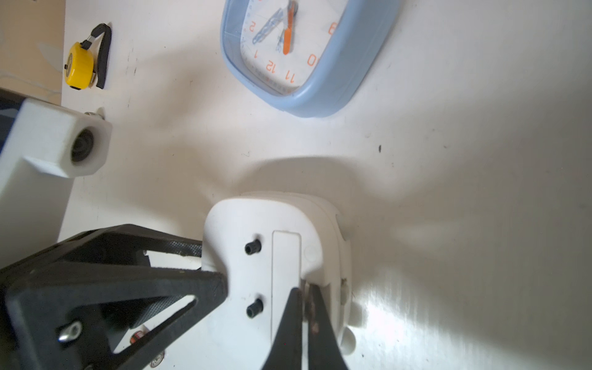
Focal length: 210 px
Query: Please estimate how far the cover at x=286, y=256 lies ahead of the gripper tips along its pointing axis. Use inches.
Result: ~0.5 inches
